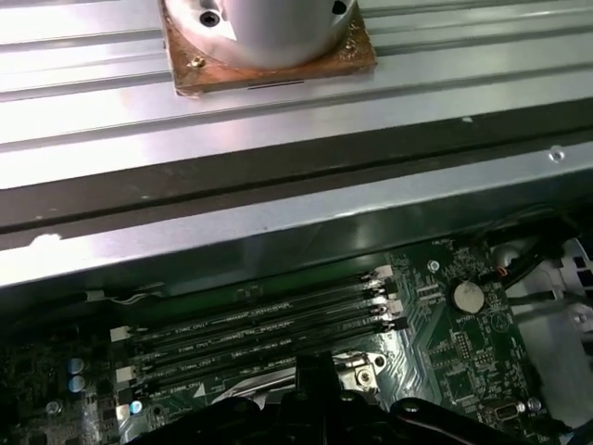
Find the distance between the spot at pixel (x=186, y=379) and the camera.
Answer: 0.200 m.
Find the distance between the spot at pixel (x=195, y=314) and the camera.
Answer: 0.208 m.
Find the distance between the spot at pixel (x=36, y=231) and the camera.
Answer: 0.069 m.
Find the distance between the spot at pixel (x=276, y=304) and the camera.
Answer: 0.215 m.
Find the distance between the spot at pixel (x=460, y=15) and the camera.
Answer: 0.324 m.
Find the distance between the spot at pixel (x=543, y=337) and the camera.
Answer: 0.248 m.
